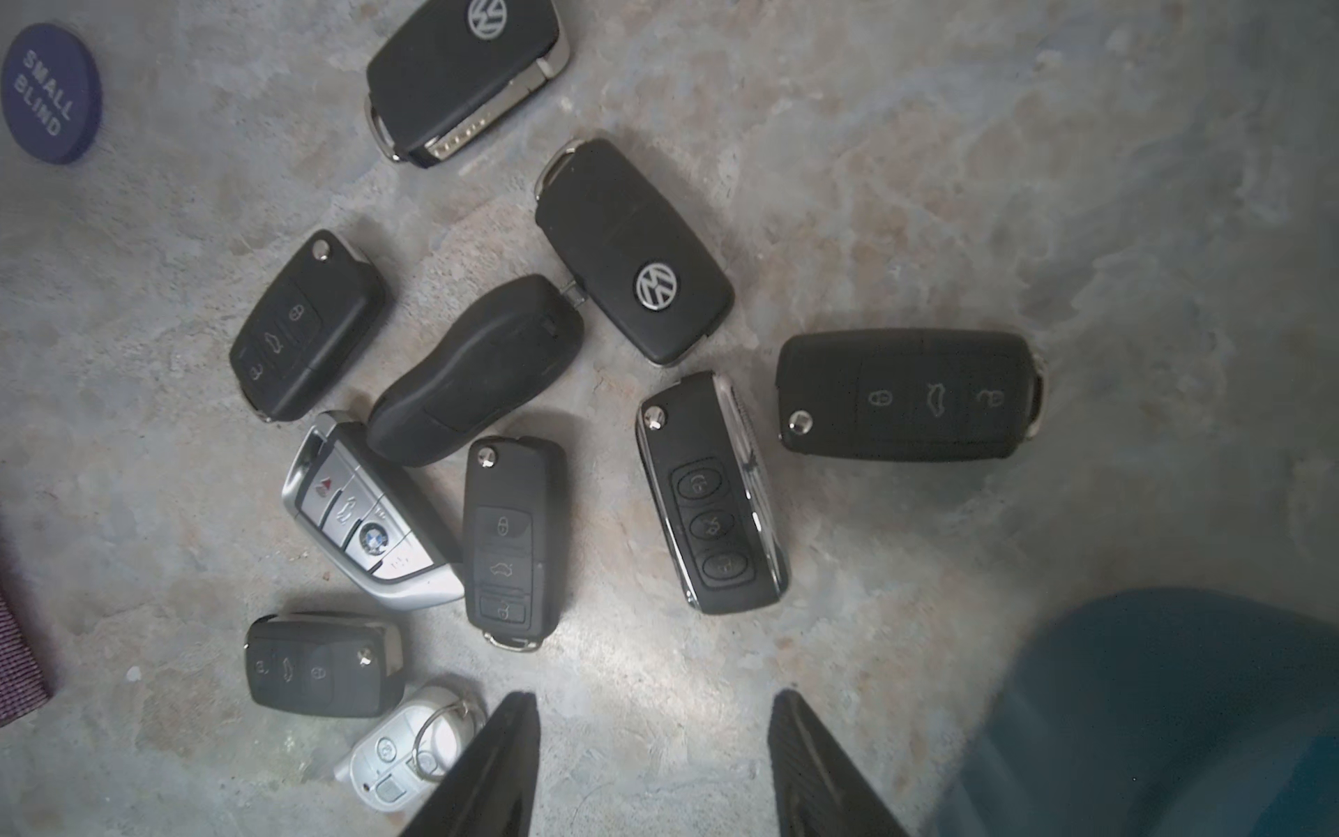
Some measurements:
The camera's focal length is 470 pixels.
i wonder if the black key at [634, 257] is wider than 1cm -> yes
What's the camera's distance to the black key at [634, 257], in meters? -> 0.142m
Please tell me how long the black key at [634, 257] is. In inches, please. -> 2.8in
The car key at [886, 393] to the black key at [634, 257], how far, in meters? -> 0.081m
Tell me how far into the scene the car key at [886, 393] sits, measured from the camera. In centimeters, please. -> 12.9cm
